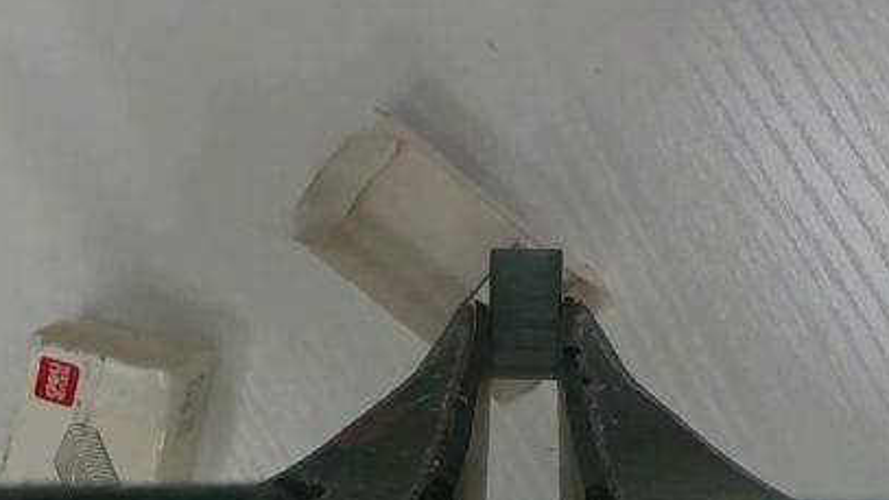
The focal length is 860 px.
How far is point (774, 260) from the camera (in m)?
0.17
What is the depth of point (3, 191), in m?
0.18
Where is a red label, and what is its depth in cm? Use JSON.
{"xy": [57, 376], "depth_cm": 16.3}
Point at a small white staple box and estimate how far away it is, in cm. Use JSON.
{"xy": [110, 413], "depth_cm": 16.3}
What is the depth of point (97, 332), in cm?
17.3
